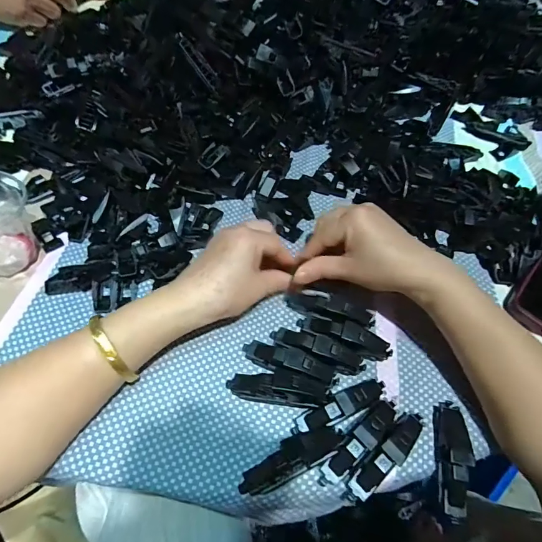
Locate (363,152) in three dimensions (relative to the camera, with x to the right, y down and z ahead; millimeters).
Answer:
(112, -143, 463)

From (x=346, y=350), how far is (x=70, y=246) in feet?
0.923

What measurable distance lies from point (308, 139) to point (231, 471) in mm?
374

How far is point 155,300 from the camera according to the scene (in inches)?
11.30

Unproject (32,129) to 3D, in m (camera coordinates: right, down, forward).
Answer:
(-0.275, -0.163, 0.440)

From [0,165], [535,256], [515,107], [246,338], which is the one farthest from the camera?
[515,107]

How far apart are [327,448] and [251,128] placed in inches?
13.12

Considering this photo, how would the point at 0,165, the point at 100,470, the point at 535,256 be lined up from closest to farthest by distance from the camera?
the point at 100,470 < the point at 535,256 < the point at 0,165

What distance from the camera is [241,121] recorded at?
17.08 inches

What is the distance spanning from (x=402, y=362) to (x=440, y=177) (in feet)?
0.736

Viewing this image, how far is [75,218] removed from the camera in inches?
15.02

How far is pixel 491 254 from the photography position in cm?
39.3

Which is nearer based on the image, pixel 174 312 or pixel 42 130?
pixel 174 312

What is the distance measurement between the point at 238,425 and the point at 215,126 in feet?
1.023

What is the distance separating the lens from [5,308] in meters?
0.335

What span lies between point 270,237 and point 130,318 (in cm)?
13.0

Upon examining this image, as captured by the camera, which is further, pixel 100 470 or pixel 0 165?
pixel 0 165

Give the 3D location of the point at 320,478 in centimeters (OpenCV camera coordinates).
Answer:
(3.6, 15.0, 27.6)

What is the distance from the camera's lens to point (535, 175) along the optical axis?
46.7 centimetres

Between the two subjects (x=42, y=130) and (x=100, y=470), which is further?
(x=42, y=130)

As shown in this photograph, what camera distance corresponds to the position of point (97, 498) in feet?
1.140

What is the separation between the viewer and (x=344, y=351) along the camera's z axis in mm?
319

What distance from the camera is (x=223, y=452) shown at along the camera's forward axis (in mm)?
285
